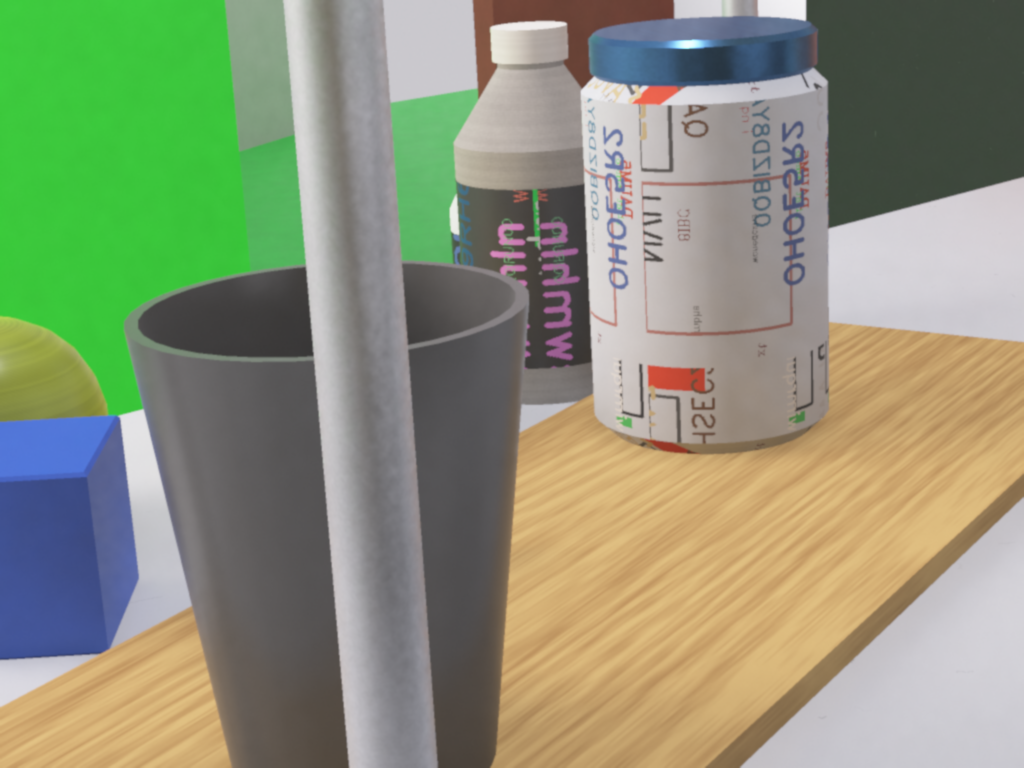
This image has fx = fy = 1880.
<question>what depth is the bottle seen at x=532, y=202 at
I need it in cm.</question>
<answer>72.6</answer>
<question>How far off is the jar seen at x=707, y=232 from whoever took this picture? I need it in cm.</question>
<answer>62.6</answer>
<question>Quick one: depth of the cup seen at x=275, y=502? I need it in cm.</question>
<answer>39.3</answer>
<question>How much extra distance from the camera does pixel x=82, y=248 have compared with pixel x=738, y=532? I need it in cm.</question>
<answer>132.4</answer>
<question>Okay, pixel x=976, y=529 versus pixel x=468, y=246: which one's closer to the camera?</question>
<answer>pixel x=976, y=529</answer>
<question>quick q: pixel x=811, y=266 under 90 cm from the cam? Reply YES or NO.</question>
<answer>YES.</answer>
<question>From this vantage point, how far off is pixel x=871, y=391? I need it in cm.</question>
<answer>71.5</answer>
